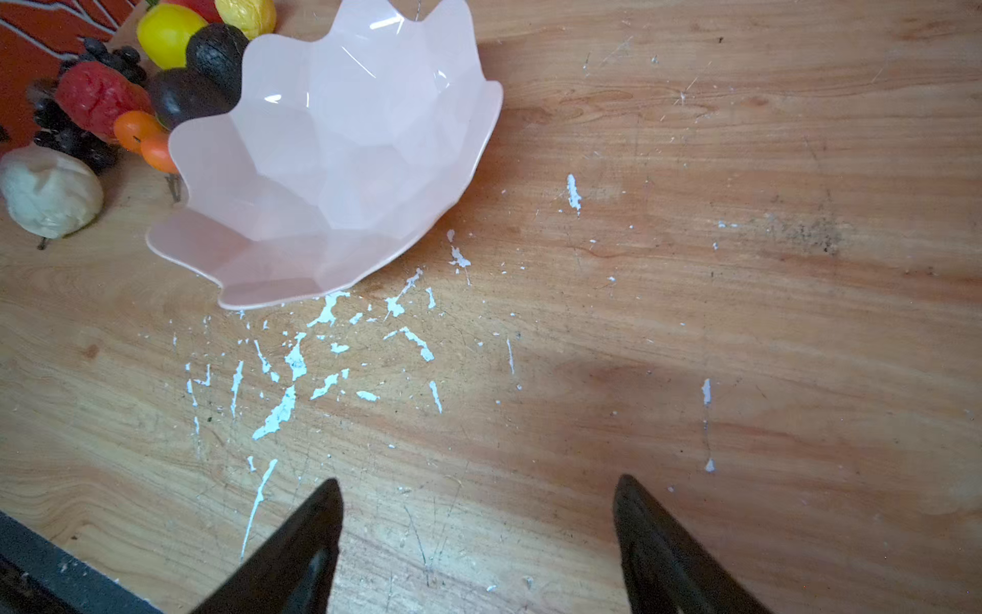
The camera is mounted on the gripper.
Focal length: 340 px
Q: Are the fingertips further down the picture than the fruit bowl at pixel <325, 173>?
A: Yes.
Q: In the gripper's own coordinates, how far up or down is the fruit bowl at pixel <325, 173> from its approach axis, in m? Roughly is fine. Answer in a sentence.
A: The up/down move of the end effector in its own frame that lines it up with the fruit bowl at pixel <325, 173> is 0.04m up.
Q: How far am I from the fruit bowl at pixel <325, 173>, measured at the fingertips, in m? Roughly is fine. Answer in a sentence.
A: Distance from the claw tips to the fruit bowl at pixel <325, 173> is estimated at 0.29m.
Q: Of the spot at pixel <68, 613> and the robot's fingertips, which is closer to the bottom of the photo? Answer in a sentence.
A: The spot at pixel <68, 613> is nearer the bottom of the photo than the robot's fingertips.
